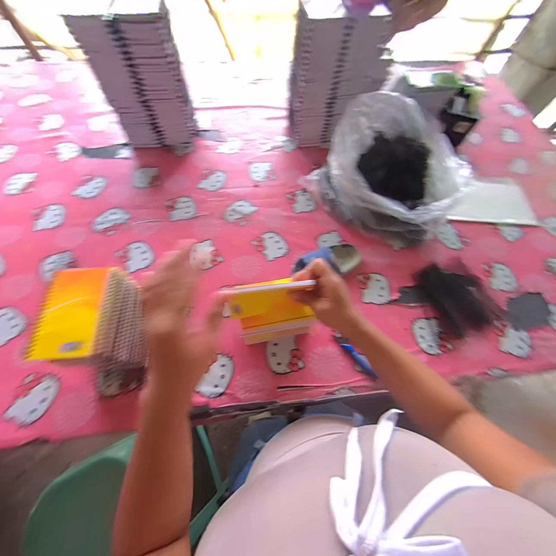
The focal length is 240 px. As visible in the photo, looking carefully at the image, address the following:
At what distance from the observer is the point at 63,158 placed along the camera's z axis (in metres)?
0.681

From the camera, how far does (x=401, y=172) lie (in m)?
0.559

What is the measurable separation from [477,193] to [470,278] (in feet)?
1.408

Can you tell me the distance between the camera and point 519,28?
151.5 cm

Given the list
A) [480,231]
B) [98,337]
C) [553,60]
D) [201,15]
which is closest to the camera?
[98,337]

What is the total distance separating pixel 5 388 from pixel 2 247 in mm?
326

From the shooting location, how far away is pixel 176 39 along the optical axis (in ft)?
4.308

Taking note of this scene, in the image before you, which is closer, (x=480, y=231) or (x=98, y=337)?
(x=98, y=337)

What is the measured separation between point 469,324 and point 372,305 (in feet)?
0.718

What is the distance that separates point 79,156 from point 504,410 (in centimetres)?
203.9

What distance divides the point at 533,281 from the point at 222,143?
0.931 metres

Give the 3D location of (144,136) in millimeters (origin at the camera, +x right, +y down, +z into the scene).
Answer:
(-378, -400, 684)

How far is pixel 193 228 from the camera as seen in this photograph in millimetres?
612

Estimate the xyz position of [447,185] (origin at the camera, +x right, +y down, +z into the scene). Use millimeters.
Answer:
(414, -227, 590)

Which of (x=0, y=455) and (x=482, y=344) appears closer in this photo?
(x=482, y=344)

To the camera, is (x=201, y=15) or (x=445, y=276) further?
(x=201, y=15)

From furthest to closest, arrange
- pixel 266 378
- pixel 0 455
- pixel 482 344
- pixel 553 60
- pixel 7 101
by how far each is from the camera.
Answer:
1. pixel 553 60
2. pixel 0 455
3. pixel 7 101
4. pixel 482 344
5. pixel 266 378

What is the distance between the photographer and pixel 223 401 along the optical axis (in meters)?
0.449

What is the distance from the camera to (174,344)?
22.4cm

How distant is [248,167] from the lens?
0.705 meters

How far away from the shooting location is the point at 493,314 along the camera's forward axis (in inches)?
21.64

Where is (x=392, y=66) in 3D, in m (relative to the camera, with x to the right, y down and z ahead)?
(0.417, -0.770, 0.879)

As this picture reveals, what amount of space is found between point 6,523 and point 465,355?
1.830m
